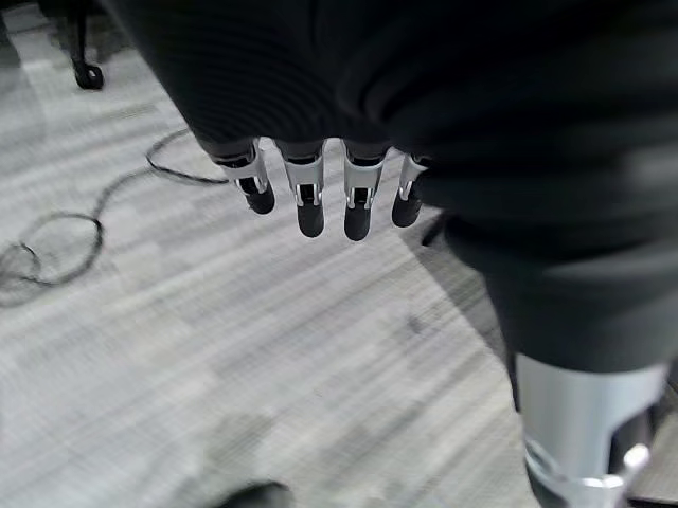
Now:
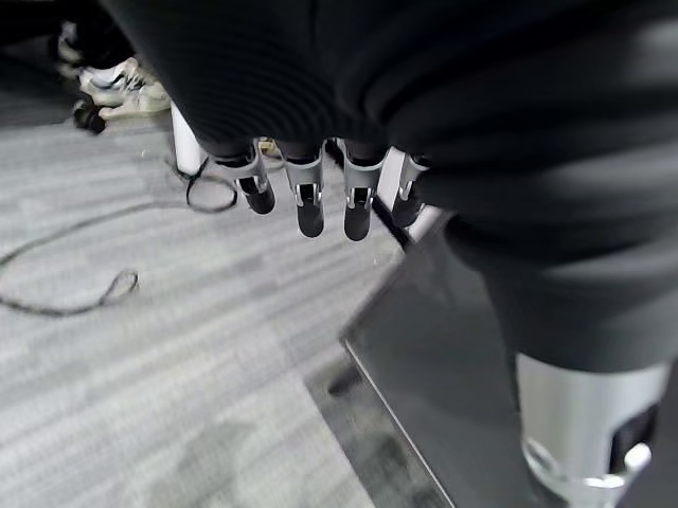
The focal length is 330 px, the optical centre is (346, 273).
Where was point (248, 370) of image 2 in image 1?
hidden
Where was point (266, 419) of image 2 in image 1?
[376, 253]
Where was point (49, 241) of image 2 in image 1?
hidden
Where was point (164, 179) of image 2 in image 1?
hidden
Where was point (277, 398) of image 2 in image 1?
[382, 239]
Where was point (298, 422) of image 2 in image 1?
[401, 257]
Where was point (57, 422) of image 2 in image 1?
[225, 242]
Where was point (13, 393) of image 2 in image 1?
[190, 220]
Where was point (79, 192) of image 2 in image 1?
hidden
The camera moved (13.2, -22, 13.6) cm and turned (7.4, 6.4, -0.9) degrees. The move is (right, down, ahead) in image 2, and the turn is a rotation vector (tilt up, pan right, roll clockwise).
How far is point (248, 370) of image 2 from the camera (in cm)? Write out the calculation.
In image 1: hidden, so can't triangulate
Depth ≈ 65.2 cm
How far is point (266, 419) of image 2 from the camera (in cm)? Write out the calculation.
In image 1: (376, 253)
Lens distortion: small
Corrected for the turn = (376, 253) rotated by (-7.4, -6.4, 0.9) degrees = (339, 296)
Disparity in y = 296 - 419 = -123 px
Pixels from centre = 296 - 273 = 23 px
Depth = (focal length × move down - pixels from centre × move ahead) / disparity = (330 × (-22) - 23 × 13.6) / (-123) = (-7260 - 312.8) / (-123) = -7572.8 / (-123) = 61.6 cm
